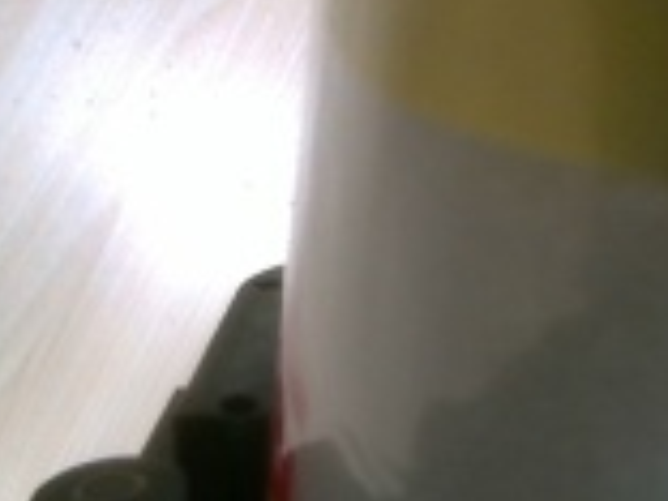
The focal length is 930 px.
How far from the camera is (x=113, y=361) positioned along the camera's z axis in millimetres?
314

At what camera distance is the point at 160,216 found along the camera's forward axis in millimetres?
301

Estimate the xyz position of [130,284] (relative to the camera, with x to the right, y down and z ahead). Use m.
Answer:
(-0.063, 0.011, 0.303)

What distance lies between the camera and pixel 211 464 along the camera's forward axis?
0.082 m

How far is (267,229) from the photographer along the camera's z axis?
0.370 meters

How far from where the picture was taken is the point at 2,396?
0.888 feet

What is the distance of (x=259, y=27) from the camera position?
30.5 cm

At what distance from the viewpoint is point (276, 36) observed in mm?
317

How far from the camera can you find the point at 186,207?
31.3cm

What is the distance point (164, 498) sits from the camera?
0.243 feet
